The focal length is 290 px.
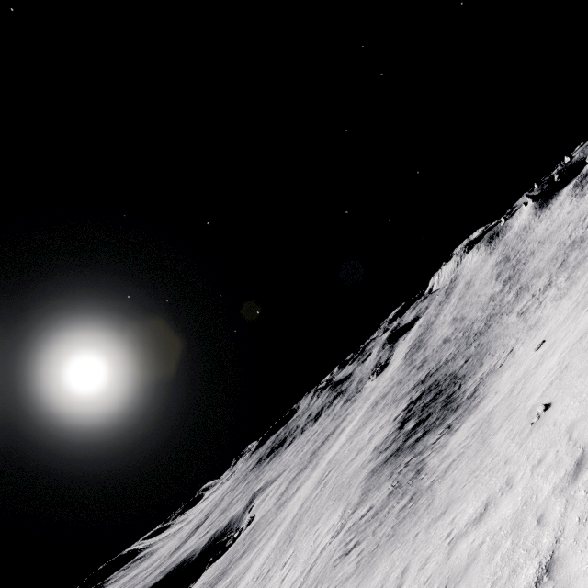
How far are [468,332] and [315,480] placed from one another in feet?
114

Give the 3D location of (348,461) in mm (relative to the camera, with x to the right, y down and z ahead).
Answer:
(6287, 19284, 33812)

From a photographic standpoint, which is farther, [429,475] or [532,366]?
[532,366]

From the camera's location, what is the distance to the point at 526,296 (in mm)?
39312

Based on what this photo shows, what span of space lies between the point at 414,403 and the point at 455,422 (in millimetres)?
14623

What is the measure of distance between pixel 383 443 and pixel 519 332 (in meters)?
17.1

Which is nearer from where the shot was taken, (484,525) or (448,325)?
(484,525)

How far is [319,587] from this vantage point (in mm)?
13852

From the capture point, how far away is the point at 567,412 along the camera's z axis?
8.11m

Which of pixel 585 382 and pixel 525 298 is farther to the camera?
pixel 525 298

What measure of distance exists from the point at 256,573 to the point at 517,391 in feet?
116

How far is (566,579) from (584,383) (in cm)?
639

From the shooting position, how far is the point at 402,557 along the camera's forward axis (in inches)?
380

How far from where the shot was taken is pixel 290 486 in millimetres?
76625

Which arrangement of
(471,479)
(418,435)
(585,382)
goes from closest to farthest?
(585,382) → (471,479) → (418,435)

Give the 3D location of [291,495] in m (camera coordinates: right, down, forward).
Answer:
(-0.51, 44.41, 64.75)

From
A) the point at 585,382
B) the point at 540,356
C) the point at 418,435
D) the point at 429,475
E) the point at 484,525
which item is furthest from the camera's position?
the point at 418,435

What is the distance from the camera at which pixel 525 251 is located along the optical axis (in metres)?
59.7

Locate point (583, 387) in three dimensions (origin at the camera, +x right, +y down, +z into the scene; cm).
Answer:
(819, 263, 830)

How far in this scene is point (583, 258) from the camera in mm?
30078

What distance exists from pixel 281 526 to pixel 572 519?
162 ft

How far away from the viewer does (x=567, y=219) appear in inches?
1989

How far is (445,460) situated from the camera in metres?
15.0
